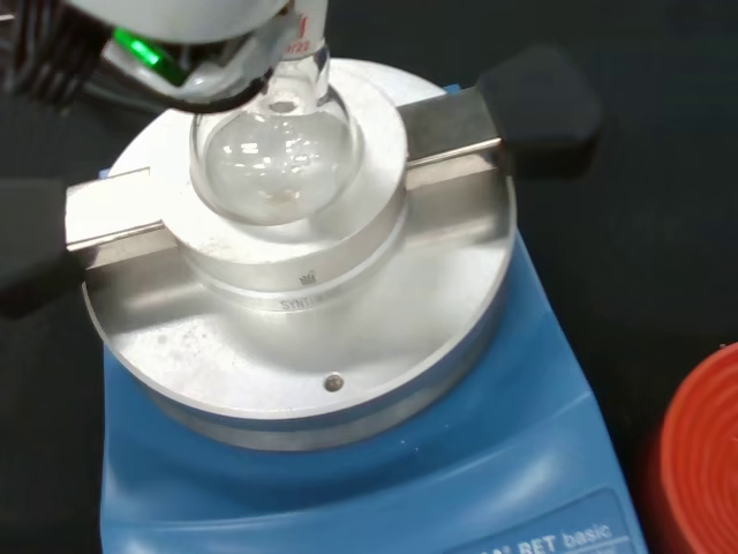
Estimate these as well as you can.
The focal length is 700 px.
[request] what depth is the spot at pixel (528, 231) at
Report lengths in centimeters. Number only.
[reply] 33
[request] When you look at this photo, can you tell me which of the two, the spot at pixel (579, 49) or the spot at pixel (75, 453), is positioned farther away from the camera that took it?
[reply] spot at pixel (579, 49)
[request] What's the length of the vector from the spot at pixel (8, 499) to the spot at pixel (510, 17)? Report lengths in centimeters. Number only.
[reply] 34
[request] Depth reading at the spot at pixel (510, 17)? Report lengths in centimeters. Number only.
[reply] 40
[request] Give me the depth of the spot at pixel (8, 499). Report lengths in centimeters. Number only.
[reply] 28
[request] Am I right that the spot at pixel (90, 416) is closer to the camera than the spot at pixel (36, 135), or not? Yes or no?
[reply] yes
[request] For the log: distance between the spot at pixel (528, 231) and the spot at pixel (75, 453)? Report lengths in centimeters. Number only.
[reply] 22
